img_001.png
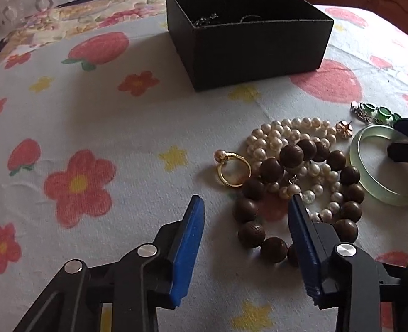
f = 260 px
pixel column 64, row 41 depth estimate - 276 millimetres
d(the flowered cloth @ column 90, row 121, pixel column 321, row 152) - 171 millimetres
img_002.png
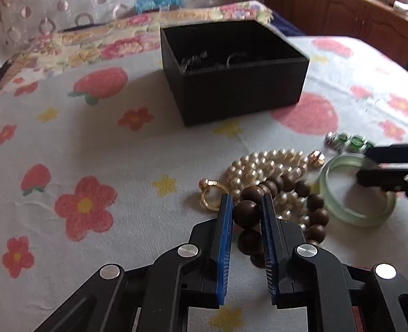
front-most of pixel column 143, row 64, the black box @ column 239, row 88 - the black box @ column 239, row 88
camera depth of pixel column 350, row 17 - 1189 millimetres
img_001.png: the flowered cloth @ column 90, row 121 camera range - 187 millimetres
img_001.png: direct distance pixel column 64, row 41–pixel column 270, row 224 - 329 millimetres
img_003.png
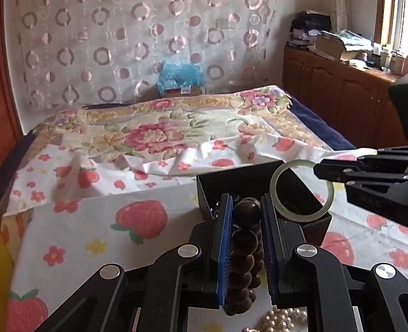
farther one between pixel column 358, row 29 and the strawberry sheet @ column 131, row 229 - pixel column 358, row 29
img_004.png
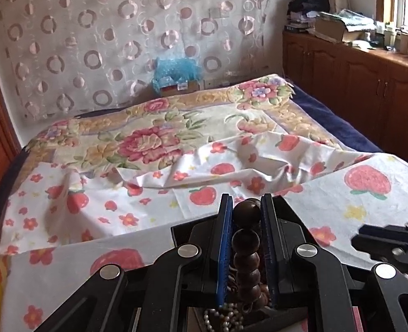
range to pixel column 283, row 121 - 1083 millimetres
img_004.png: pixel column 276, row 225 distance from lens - 91 millimetres
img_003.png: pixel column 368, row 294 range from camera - 58 millimetres
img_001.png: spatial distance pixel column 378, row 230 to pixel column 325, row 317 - 64 millimetres
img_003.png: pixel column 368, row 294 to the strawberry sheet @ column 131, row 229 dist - 318 millimetres
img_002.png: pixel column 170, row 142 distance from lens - 226 millimetres
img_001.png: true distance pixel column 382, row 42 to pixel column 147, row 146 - 350 millimetres
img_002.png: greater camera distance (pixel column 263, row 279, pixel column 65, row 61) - pixel column 65, row 61
